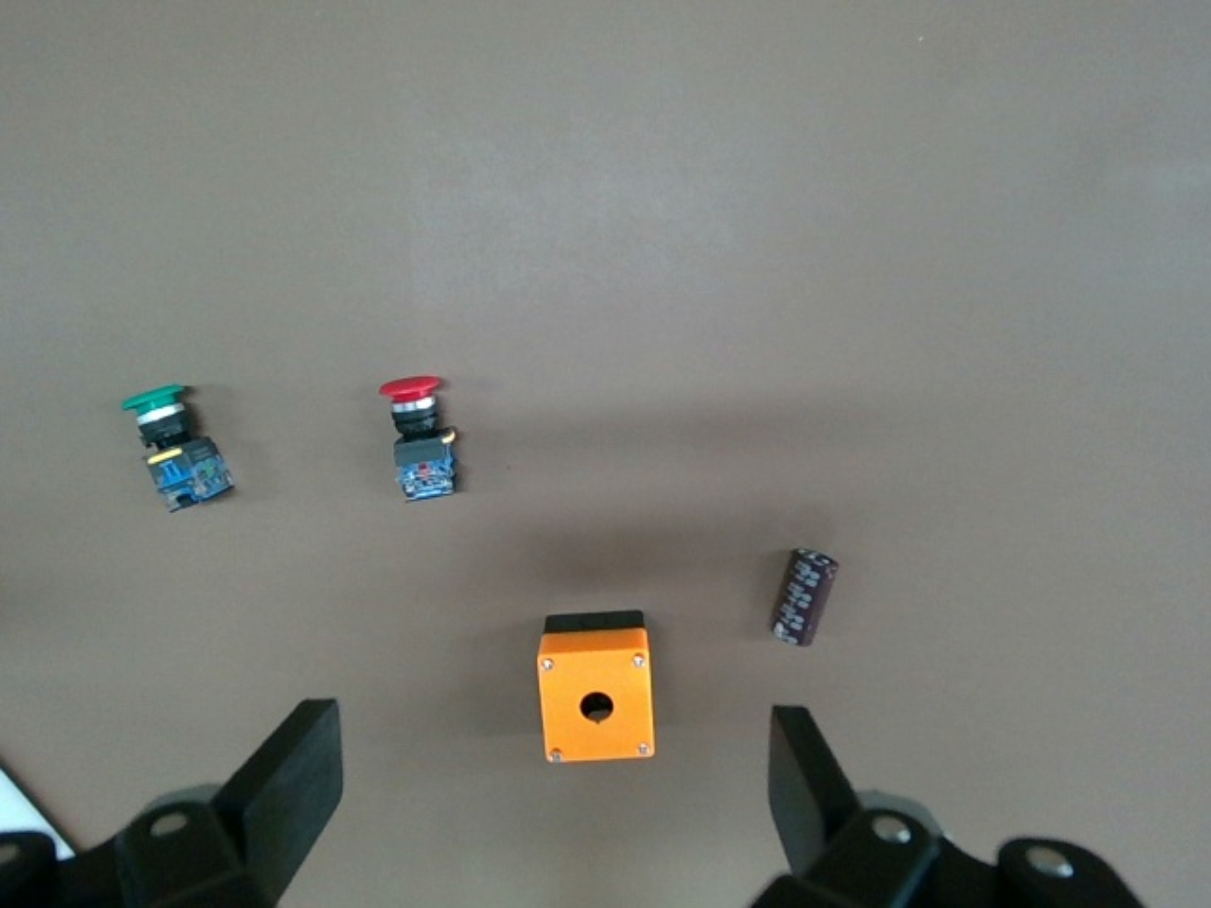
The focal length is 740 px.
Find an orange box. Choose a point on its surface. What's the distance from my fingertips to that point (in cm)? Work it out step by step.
Where the fingertips would meet: at (562, 723), depth: about 16.4 cm
Orange box: at (595, 657), depth: about 47.0 cm
Ahead = object depth - fingertip depth = 47.0 - 16.4 = 30.6 cm
Right of the fingertips: about 0.1 cm
Down from the fingertips: about 6.9 cm
Total distance = sqrt(ahead^2 + right^2 + down^2) = sqrt(30.6^2 + 0.1^2 + 6.9^2) = 31.4 cm
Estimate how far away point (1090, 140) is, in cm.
46.2
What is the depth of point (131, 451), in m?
0.50
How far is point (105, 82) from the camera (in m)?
0.45
